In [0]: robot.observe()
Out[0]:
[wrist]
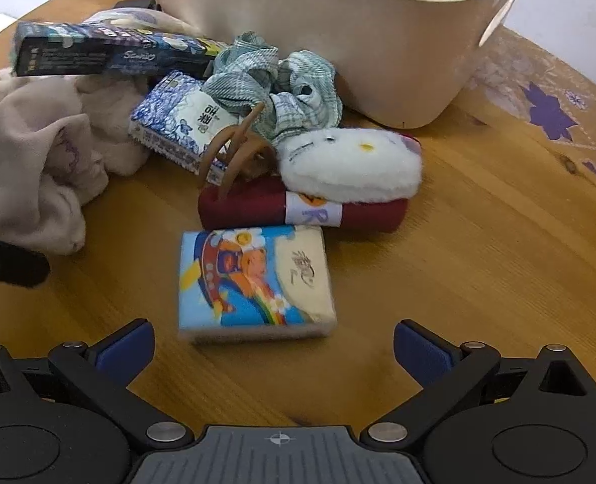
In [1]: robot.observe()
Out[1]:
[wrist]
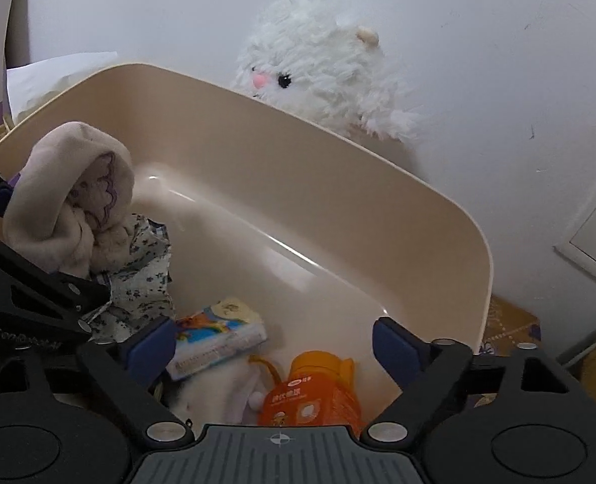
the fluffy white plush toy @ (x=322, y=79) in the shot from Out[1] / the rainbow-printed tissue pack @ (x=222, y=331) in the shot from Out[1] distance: 175mm
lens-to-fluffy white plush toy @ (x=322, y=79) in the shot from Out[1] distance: 236mm
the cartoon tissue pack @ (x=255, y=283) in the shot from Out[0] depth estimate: 159mm
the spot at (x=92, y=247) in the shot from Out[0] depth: 186mm
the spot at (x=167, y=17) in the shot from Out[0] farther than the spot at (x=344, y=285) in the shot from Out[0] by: 49mm
